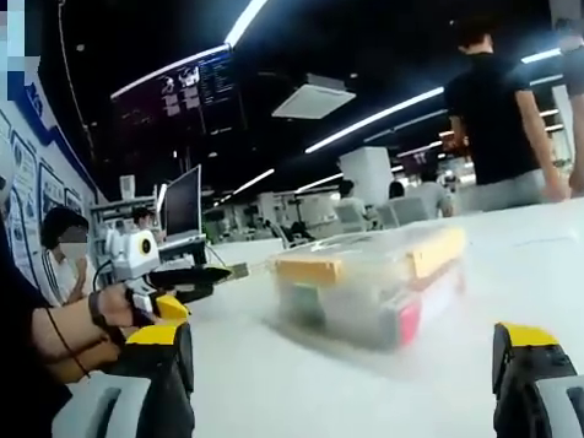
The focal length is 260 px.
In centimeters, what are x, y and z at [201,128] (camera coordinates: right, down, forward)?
(-36.1, -34.2, 92.3)

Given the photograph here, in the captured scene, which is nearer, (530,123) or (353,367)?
(353,367)

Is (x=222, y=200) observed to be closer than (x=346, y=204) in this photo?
No

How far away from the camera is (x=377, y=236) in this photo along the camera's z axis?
332 mm

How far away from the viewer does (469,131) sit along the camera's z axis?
0.95 metres

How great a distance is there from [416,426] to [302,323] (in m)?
0.23

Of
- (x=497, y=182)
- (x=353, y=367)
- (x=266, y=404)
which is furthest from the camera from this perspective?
(x=497, y=182)

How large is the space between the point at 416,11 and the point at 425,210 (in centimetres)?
218.7

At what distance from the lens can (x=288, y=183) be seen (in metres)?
5.38

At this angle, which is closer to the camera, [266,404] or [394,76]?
[266,404]

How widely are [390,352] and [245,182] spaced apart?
18.065 ft

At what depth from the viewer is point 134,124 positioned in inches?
35.59

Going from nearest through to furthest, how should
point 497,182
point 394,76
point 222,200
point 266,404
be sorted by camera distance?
1. point 266,404
2. point 497,182
3. point 394,76
4. point 222,200

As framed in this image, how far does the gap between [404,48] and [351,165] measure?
2.95 m

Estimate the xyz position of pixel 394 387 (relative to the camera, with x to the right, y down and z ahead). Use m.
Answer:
(0.069, 0.125, 0.151)

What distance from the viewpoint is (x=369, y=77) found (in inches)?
125.34

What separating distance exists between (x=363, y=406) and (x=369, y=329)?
9.8 cm

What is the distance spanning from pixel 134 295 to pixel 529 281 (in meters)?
0.52

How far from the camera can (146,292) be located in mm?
307

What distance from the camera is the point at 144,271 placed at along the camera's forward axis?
347 mm

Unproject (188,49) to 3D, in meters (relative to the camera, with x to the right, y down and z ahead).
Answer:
(-1.199, -1.747, 2.185)

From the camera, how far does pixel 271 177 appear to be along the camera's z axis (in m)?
5.43

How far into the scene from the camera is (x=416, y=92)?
11.569 feet
